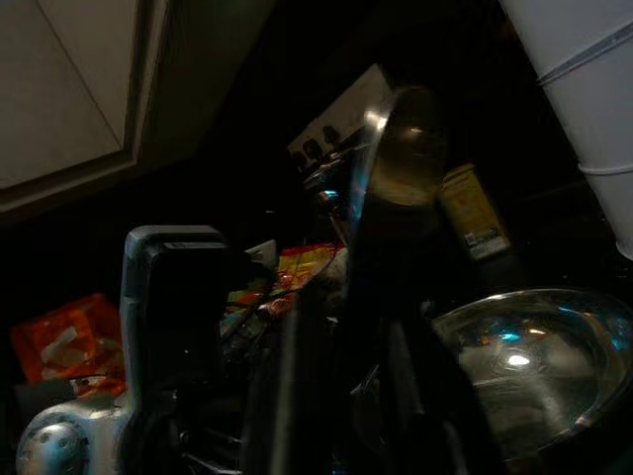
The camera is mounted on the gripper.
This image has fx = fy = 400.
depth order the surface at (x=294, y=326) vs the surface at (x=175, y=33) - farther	surface at (x=175, y=33)
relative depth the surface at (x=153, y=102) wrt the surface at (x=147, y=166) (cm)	-25.6
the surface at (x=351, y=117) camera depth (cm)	77.2
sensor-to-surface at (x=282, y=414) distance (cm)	6.4
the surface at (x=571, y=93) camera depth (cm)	31.9
